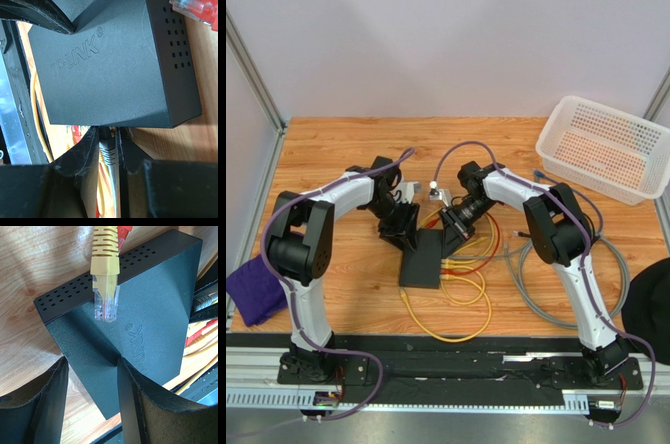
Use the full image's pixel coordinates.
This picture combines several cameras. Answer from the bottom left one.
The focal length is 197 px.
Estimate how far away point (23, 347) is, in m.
0.132
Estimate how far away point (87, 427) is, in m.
0.272
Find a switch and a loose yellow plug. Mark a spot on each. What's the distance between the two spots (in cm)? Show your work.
Switch: at (133, 330), depth ~ 13.4 cm
Loose yellow plug: at (105, 293), depth ~ 9.2 cm
Gap across the image ~ 2.7 cm
Depth gap = 13.4 - 9.2 = 4.2 cm
Straight-line distance = sqrt(gap across the image**2 + depth gap**2) = sqrt(2.7**2 + 4.2**2) = 5.0 cm
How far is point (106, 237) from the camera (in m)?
0.085
